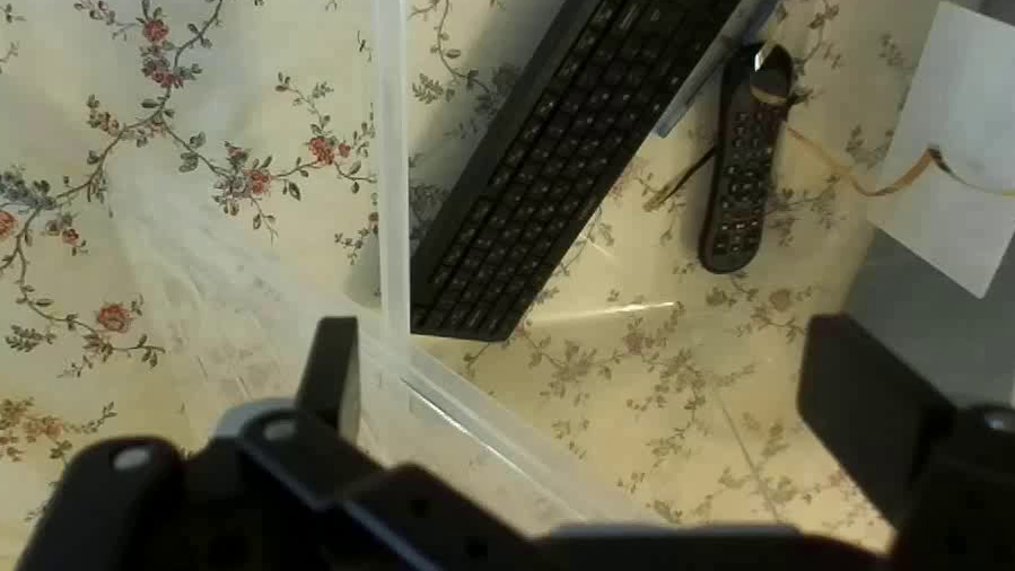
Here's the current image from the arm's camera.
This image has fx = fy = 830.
Q1. Can you tell me if the black remote is too wide for a gripper that opens to 3 cm? Return a boolean.
A1. True

Q2. If the black remote seen at 741,159 marks the destination, how far should the black keyboard seen at 605,90 travel left/right, up/down and forward/back as the camera sees it? [cm]
A2. Right by 11.3 cm / down by 4.3 cm / forward by 5.0 cm

